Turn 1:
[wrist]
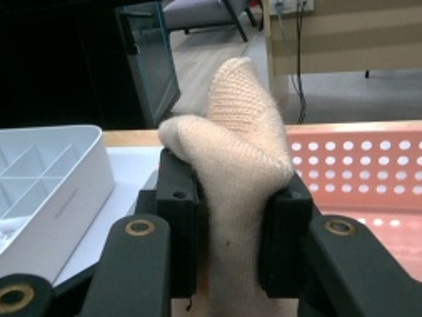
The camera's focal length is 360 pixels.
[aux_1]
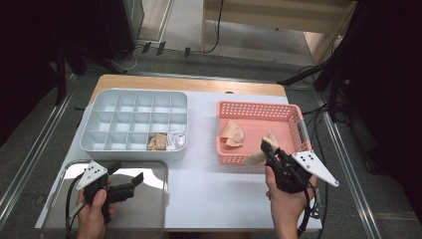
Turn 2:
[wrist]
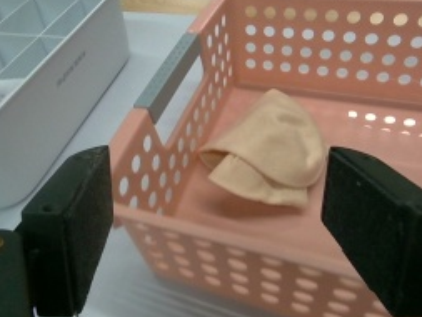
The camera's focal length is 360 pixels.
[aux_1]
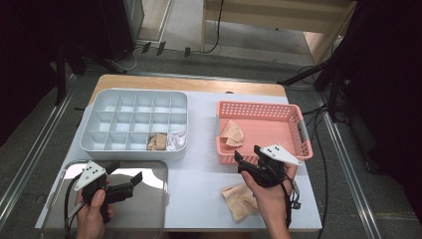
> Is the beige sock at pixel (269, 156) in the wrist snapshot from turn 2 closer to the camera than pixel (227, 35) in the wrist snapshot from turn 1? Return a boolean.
true
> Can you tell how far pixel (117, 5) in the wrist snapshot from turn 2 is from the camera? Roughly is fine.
33cm
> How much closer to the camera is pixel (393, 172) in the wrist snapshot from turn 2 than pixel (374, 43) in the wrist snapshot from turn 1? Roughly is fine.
137cm
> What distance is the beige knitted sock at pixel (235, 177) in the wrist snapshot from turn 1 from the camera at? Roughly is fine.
8cm
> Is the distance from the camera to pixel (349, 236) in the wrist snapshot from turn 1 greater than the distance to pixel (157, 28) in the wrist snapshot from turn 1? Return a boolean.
false
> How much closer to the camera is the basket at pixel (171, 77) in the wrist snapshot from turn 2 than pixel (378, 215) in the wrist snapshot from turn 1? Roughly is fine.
13cm
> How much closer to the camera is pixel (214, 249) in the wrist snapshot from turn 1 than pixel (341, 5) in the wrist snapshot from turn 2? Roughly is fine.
17cm
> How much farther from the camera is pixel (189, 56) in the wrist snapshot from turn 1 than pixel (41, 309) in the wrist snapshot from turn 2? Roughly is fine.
309cm
